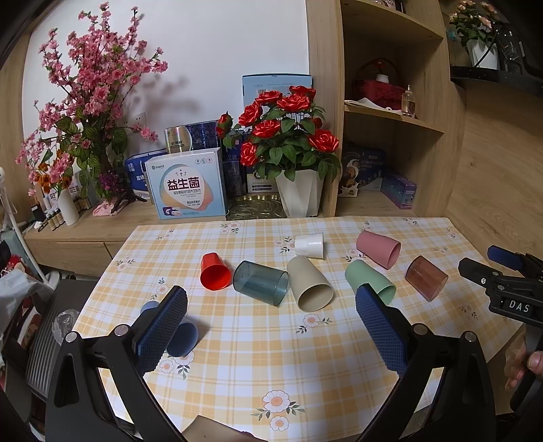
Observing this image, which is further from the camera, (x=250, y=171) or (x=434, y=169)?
(x=250, y=171)

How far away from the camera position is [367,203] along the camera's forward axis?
799mm

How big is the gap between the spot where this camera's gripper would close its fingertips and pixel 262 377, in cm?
24.2

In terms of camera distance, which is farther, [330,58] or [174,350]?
[330,58]

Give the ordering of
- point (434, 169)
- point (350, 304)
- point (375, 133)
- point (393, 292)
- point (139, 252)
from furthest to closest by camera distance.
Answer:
point (375, 133), point (434, 169), point (139, 252), point (350, 304), point (393, 292)

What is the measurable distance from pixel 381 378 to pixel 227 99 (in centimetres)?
102.7

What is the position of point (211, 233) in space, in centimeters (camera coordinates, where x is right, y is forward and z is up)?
(-17.3, 60.3, -2.3)

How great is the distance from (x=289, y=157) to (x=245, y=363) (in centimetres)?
43.3

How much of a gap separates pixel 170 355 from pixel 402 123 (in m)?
1.129

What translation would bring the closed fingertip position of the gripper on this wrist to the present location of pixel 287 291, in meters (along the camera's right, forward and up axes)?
(0.036, 0.287, -0.101)

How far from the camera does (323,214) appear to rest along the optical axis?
0.708 m

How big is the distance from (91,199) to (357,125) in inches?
57.93

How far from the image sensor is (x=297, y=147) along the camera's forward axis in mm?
505

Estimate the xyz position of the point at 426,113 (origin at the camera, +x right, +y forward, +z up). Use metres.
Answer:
(0.602, 0.545, 0.433)

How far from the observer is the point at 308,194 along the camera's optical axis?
24.77 inches

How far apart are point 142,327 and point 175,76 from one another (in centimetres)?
101.6

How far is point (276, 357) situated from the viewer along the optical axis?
294mm

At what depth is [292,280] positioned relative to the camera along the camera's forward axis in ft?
1.277

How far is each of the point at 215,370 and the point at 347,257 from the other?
39.5cm

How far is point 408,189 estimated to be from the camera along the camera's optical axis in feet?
2.328

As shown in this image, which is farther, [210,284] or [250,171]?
[250,171]

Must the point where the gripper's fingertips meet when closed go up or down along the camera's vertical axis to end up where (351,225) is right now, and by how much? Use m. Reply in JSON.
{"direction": "up", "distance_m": 0.035}

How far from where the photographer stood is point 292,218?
0.668m

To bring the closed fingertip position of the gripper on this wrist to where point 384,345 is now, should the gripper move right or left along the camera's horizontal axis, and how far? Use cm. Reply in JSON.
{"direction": "right", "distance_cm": 5.2}

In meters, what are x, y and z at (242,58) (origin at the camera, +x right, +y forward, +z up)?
(-0.119, 0.671, 0.710)

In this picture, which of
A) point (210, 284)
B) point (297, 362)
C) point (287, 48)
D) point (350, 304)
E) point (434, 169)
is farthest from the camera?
point (287, 48)

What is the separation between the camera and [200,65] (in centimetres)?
67.5
